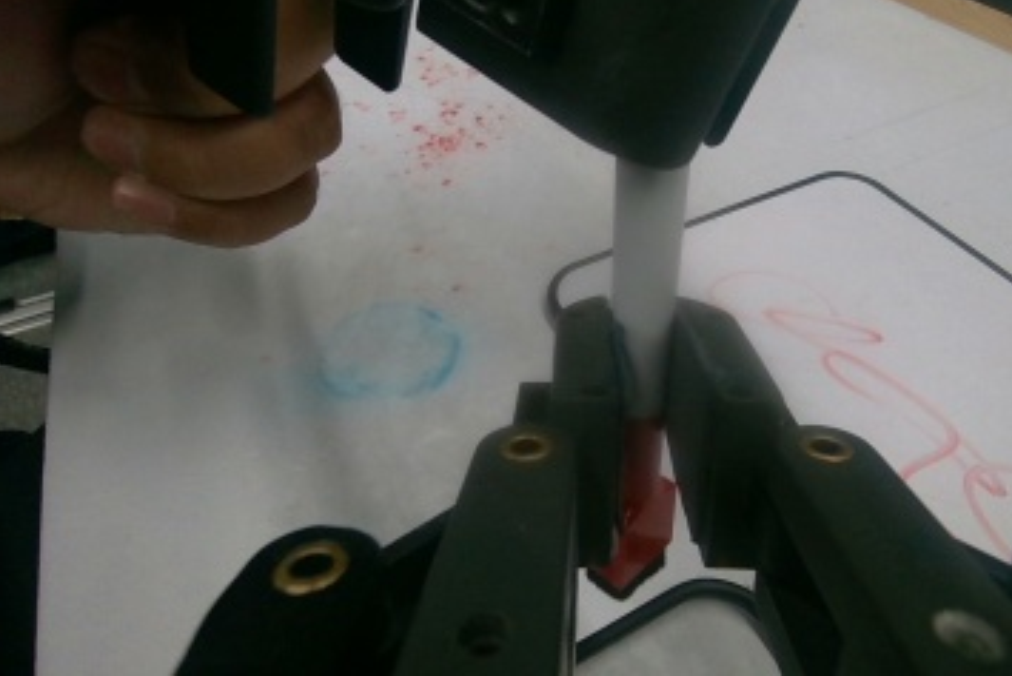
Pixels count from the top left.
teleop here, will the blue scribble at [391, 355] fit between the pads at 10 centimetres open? Yes.
